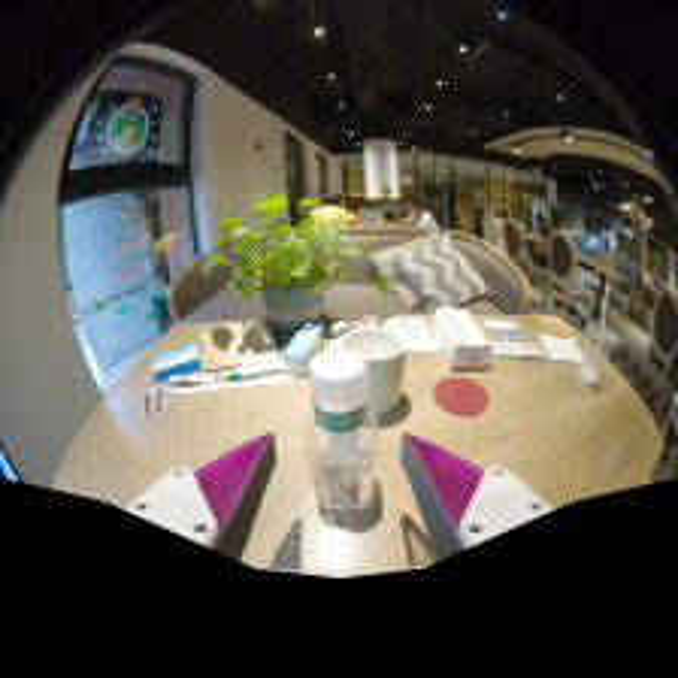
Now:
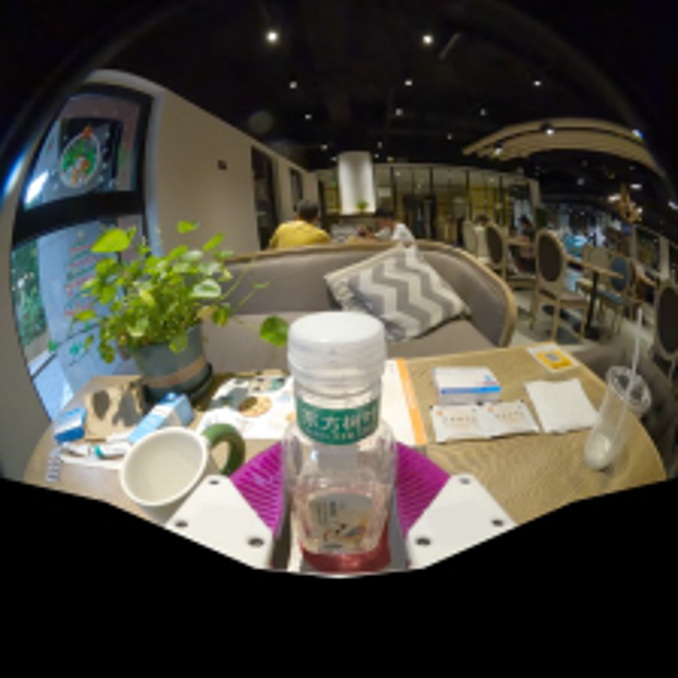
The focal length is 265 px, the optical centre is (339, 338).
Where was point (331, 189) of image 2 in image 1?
[354, 173]
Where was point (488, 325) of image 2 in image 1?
[507, 306]
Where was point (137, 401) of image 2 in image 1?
[265, 333]
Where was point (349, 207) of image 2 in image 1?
[374, 192]
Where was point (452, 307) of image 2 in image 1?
[478, 288]
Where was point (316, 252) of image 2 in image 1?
[360, 233]
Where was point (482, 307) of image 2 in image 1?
[502, 291]
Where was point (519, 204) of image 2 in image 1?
[536, 201]
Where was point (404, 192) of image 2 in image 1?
[424, 180]
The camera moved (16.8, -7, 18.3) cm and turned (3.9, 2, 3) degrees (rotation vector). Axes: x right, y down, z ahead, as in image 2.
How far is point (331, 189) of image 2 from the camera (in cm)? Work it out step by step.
Match in image 1: (354, 173)
Lens distortion: too large to triangulate
Depth by eye ≈ 531.0 cm
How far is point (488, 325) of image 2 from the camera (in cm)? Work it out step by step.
Match in image 1: (507, 306)
Lens distortion: too large to triangulate
Depth by eye ≈ 95.6 cm
